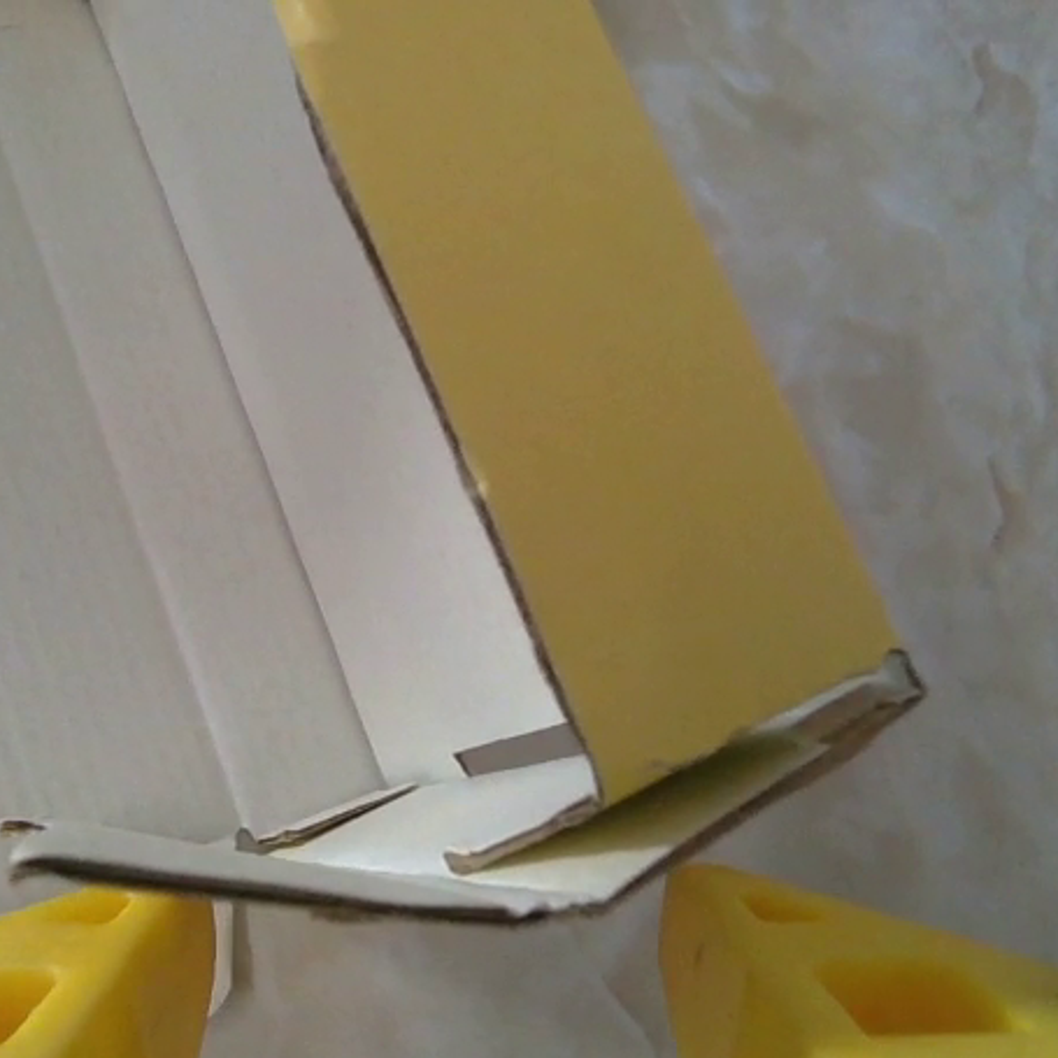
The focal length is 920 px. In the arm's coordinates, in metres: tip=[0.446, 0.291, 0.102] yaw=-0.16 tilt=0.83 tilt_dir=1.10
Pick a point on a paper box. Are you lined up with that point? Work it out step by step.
Paper box: at (691, 587)
Where the gripper would land if it went straight down: (291, 896)
Offset right in the picture ≈ 0.004 m
Offset up in the picture ≈ 0.023 m
Picture right, in the arm's axes = (cos(yaw), sin(yaw)) = (cos(-0.16), sin(-0.16)) = (0.987, -0.159)
Picture up, in the arm's axes = (-sin(yaw), cos(yaw)) = (0.159, 0.987)
Move = offset right × picture right + offset up × picture up = 0.004 × (0.987, -0.159) + 0.023 × (0.159, 0.987) = (0.008, 0.022) m
New position = tip + move = (0.446, 0.291) + (0.008, 0.022) = (0.454, 0.313) m
Distance to move = √(0.008² + 0.022²) = 0.023 m
Lined up (within 0.02 m)? 0.023 ≥ 0.02, so no
